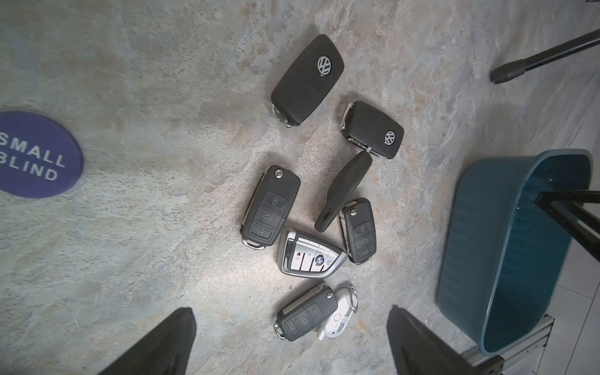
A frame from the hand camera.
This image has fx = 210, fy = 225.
In this wrist-cam shot, is the loose keys @ (271, 206) on the left or the right side of the fingers? Confirmed: left.
Find the depth of the loose keys @ (271, 206). About 16.9 centimeters.
